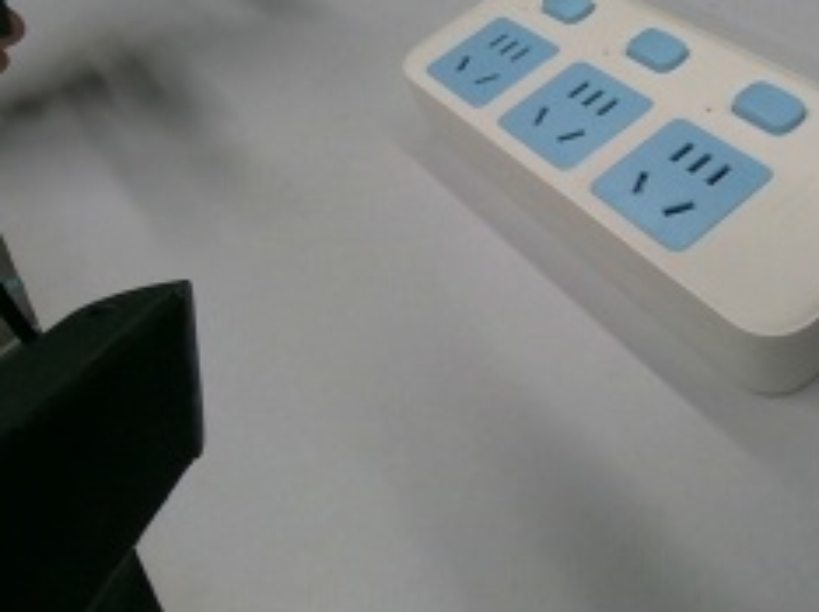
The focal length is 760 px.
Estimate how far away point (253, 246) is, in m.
0.271
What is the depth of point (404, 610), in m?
0.177
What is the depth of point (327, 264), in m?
0.254
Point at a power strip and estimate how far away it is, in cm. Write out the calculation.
Pixel: (684, 173)
Opposite edges: (605, 267), (770, 63)
Size in pixels = sqrt((770 - 605)**2 + (267 - 63)**2) = 262 px
Real size ~ 7.3 cm
Depth = focal length * real size / size in pixels = 760 * 7.3 / 262 = 21.2 cm
